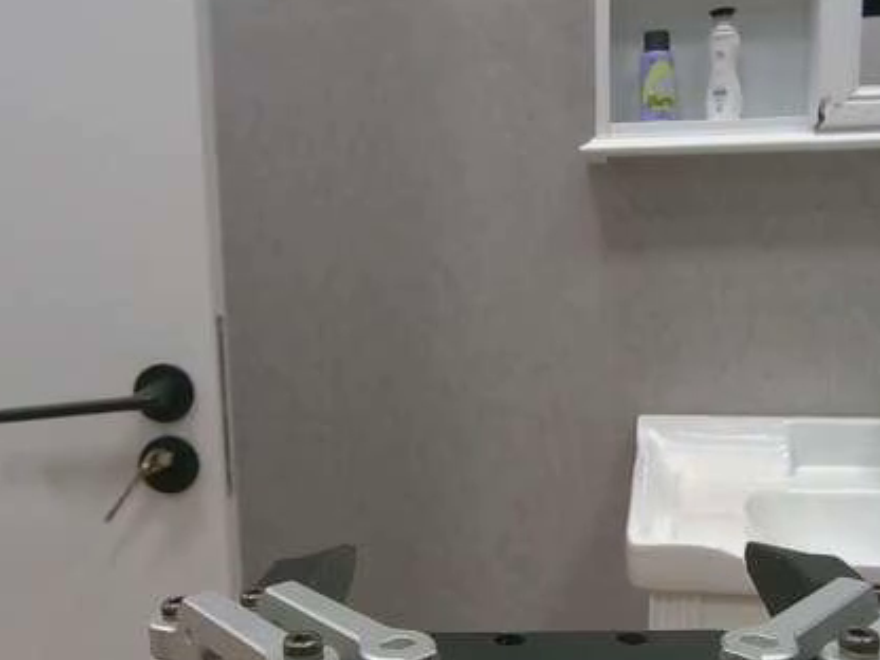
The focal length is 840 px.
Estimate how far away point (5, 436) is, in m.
0.742
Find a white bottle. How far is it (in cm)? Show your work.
Pixel: (724, 45)
Opposite edges: (724, 7), (724, 119)
Size in pixels = 119 - 7 = 112 px
Real size: about 14.7 cm
Depth = focal length * real size / size in pixels = 840 * 14.7 / 112 = 110.2 cm
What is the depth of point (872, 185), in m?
1.122
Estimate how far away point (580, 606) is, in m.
1.274
